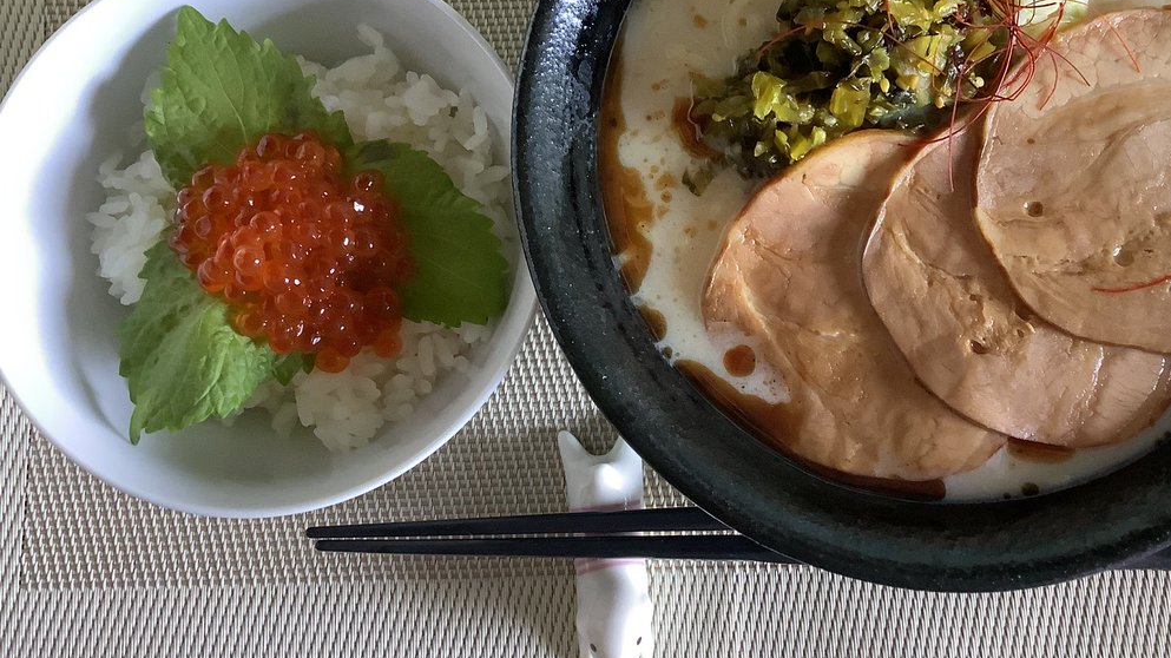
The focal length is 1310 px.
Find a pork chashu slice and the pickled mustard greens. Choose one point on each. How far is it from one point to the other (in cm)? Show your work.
Pork chashu slice: pixel (1155, 183), depth ≈ 28.8 cm
Pickled mustard greens: pixel (849, 67), depth ≈ 28.0 cm
Offset in the image plane ≈ 7.2 cm
Depth offset = 28.8 - 28.0 = 0.8 cm
Total distance = √(offset in the image plane² + depth offset²) = √(7.2² + 0.8²) = 7.2 cm
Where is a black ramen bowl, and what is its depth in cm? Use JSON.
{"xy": [719, 440], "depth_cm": 28.7}
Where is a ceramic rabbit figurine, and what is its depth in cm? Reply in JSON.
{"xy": [609, 578], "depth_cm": 31.8}
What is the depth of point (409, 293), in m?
0.300
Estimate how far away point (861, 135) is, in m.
0.285
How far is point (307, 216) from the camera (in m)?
0.283
